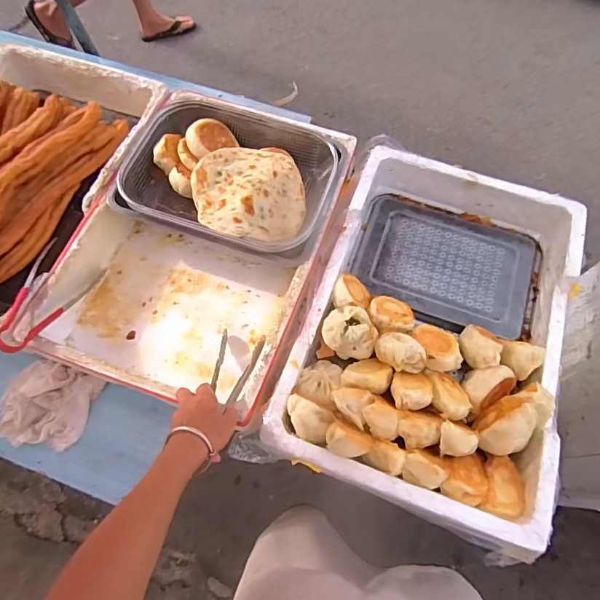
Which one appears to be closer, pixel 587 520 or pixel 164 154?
pixel 164 154

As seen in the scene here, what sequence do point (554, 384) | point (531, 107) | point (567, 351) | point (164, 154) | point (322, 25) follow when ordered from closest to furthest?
point (554, 384), point (164, 154), point (567, 351), point (531, 107), point (322, 25)

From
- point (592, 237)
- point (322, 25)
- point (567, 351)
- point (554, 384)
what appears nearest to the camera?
point (554, 384)

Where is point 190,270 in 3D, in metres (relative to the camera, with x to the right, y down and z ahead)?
(-0.215, -0.058, 0.832)

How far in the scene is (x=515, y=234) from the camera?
33.42 inches

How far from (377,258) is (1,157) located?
2.446ft

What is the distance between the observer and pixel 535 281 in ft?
2.65

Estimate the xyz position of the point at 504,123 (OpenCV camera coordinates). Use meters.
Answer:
(0.957, -0.828, 1.992)

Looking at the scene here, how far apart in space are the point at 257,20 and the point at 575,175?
1791 mm

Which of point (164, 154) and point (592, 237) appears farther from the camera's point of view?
point (592, 237)

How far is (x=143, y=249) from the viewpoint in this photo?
86.3 cm

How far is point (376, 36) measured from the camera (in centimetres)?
223.3

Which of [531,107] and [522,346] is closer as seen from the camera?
[522,346]

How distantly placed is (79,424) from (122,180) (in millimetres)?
447

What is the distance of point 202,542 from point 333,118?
1.84m

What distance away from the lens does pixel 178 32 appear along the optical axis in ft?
7.29

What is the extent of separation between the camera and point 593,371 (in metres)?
1.16

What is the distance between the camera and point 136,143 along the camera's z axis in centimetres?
82.9

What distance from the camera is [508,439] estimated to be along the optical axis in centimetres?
60.9

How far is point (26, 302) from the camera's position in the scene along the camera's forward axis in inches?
27.27

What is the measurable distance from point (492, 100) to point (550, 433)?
2011mm

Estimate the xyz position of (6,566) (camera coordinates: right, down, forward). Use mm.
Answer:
(-852, 774, 1233)

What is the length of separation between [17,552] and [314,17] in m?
2.66
